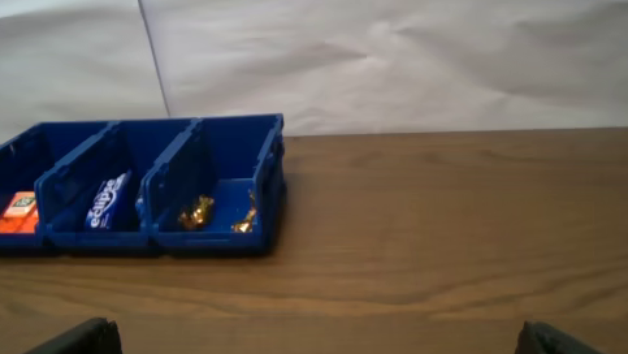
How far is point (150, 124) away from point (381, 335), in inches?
I get 13.7 in.
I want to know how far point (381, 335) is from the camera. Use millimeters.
299 mm or so.
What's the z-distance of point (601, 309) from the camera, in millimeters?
I'd estimate 303 mm.
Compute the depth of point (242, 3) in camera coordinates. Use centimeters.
About 51.4 cm from the camera.
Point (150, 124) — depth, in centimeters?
That's 49.0 cm.
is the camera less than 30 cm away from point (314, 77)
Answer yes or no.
No
